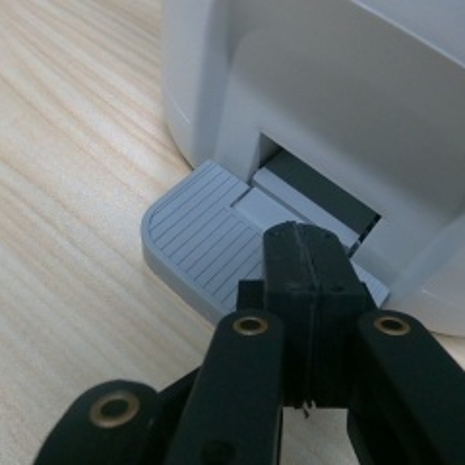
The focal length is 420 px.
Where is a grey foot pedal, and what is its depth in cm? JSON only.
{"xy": [206, 223], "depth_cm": 12.0}
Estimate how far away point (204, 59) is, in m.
0.107
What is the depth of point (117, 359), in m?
0.104
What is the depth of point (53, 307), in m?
0.108
